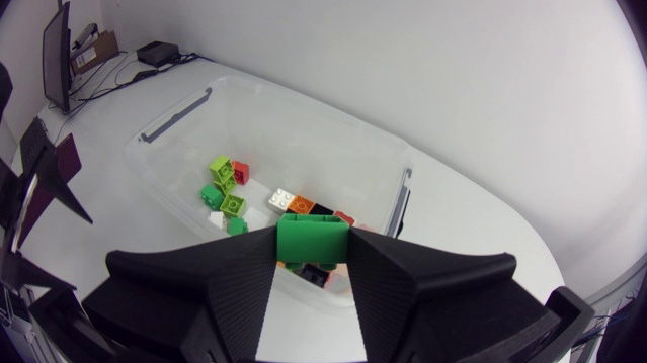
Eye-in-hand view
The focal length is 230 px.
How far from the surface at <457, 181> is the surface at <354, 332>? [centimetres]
Just about 39 centimetres.
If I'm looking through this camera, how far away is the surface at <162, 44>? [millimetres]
About 665 millimetres.
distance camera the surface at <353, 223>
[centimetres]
That's 34 centimetres.
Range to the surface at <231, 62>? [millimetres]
Depth: 655 millimetres.
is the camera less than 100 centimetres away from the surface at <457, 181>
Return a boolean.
true
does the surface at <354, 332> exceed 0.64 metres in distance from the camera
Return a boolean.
false
